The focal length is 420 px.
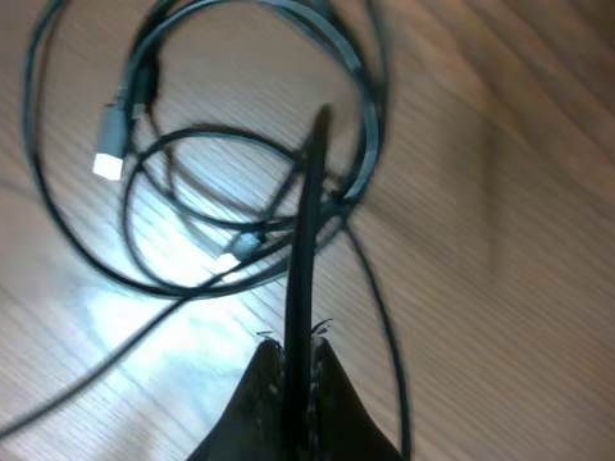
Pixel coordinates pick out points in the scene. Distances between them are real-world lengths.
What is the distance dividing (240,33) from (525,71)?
139 mm

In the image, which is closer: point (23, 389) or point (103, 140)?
point (103, 140)

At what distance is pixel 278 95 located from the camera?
0.211 metres

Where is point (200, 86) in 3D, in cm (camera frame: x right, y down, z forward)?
(-5.6, -7.5, 21.4)

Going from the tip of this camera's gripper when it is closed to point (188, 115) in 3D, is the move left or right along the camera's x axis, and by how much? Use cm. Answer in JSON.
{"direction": "left", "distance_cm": 5.9}

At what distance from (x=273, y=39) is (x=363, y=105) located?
0.182 feet

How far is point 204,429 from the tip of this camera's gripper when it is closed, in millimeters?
205

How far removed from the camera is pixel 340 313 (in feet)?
0.777

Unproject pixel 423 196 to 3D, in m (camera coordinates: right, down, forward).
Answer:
(0.059, -0.018, 0.217)

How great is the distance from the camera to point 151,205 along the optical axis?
232 millimetres

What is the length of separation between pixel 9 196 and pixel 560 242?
0.309 metres

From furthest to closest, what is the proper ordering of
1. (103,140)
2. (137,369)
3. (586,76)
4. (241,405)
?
(137,369) → (103,140) → (586,76) → (241,405)

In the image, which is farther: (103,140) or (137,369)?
(137,369)

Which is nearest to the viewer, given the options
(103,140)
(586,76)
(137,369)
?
(586,76)

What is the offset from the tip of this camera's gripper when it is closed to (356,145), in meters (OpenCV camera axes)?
(0.030, -0.078, 0.119)

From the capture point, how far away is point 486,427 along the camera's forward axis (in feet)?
0.805

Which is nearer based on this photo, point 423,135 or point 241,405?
point 241,405

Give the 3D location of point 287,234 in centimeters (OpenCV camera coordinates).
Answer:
(-1.1, 0.2, 22.9)

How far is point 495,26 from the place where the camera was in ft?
0.640

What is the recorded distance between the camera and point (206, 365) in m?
0.254

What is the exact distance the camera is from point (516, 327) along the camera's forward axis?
0.229 m

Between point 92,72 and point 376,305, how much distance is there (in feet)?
0.656

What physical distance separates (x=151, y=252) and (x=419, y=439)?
0.638 ft

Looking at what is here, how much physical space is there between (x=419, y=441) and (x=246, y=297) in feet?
0.444

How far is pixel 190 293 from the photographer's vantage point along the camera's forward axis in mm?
243

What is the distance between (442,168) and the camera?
0.213m

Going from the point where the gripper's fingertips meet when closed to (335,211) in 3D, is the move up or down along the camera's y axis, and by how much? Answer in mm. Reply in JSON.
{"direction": "up", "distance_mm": 44}
